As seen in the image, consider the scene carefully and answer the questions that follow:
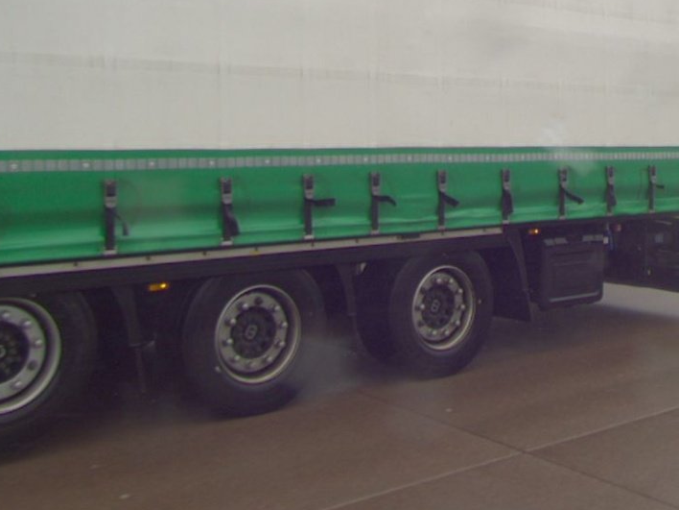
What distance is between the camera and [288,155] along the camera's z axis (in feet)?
18.1

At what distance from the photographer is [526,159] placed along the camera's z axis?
20.5 feet

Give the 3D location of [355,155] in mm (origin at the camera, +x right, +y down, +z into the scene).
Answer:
(96, -557, 5518)

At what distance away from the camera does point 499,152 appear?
6135mm

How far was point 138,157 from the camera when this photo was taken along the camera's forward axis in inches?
194

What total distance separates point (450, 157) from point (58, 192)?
232 centimetres

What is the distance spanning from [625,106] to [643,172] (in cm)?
51

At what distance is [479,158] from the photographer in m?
6.02

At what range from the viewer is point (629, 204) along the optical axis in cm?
693

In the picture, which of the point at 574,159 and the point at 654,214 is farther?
the point at 654,214

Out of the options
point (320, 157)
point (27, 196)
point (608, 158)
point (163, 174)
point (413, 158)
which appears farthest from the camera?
point (608, 158)

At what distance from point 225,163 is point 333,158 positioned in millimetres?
654

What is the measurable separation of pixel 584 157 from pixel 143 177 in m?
3.17

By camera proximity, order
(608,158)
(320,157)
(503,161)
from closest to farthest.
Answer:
(320,157) → (503,161) → (608,158)

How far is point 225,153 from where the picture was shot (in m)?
5.24

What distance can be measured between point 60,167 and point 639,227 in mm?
4369

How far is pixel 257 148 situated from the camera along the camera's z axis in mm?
5360

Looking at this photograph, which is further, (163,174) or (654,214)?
(654,214)

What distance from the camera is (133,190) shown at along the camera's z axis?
5006mm

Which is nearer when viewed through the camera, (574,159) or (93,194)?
(93,194)

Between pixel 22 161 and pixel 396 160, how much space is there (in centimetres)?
208

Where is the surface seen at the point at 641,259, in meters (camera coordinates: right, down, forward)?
(2.30, 0.05, 7.09)

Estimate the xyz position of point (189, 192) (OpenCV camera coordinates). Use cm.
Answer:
(-77, -32, 519)
